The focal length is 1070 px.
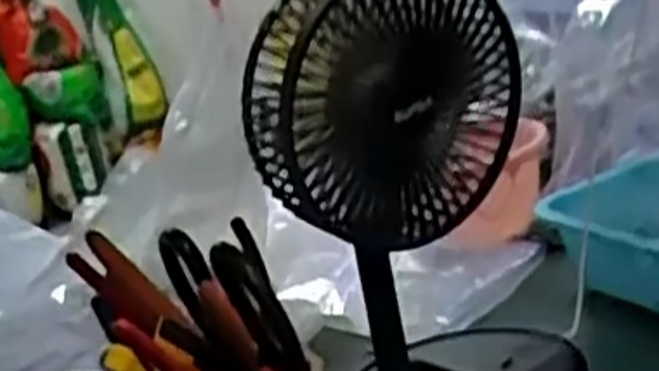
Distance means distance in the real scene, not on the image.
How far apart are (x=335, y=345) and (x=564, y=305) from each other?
0.581ft

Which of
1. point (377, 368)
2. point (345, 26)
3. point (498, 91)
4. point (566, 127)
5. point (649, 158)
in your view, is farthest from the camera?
point (566, 127)

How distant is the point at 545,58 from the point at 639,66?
0.092 m

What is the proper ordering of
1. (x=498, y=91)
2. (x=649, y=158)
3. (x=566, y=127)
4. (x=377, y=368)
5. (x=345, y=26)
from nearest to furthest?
(x=345, y=26) < (x=498, y=91) < (x=377, y=368) < (x=649, y=158) < (x=566, y=127)

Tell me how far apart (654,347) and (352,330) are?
0.233 m

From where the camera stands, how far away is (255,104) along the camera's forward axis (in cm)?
57.1

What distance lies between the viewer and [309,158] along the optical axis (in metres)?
0.560

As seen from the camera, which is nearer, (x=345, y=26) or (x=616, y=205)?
(x=345, y=26)

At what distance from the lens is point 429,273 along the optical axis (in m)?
0.832

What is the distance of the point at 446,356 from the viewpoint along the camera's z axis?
0.685m

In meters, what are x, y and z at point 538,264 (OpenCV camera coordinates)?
(0.158, 0.060, 0.797)

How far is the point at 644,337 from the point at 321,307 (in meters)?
0.248

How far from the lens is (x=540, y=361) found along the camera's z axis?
2.123ft

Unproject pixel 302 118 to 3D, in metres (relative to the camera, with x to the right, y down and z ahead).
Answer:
(-0.014, -0.036, 0.576)

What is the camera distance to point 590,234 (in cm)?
69.7

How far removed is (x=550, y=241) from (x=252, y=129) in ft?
1.055

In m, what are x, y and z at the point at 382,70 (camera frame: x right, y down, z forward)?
(0.030, -0.064, 0.599)

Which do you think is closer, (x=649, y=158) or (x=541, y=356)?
(x=541, y=356)

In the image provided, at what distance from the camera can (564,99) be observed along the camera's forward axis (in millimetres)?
885

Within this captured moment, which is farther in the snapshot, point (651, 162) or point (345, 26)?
point (651, 162)

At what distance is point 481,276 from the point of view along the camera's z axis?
83.0cm

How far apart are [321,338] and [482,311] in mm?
126

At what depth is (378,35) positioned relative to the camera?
21.62 inches
